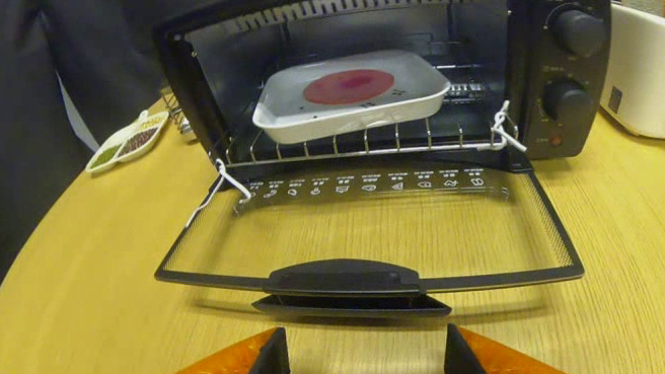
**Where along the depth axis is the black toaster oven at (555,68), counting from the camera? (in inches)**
Somewhere near 6.4 inches.

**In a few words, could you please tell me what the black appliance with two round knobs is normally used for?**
Toasting, baking or heating food

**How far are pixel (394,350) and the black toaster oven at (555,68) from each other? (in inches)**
About 8.6 inches, straight-line.

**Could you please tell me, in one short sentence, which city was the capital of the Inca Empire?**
The capital of the Inca Empire was Cusco.

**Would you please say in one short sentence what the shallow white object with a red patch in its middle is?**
It is a white tray or baking dish.

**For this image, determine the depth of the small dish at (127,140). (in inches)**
That's 17.2 inches.

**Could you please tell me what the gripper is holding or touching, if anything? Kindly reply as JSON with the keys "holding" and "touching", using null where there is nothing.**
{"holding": null, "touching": null}

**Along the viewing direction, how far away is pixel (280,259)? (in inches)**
It's roughly 8.3 inches from the lens.

